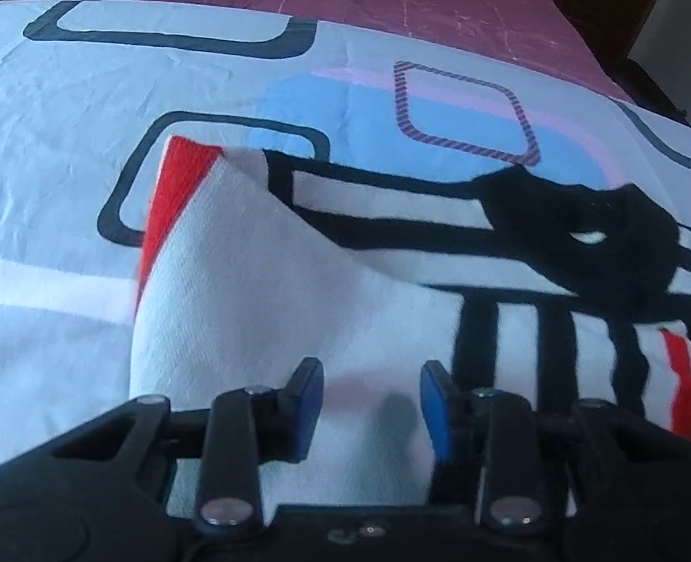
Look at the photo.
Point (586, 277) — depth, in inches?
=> 9.7 inches
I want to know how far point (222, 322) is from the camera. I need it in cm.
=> 16.9 centimeters
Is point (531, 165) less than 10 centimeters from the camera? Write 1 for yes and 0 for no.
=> 0
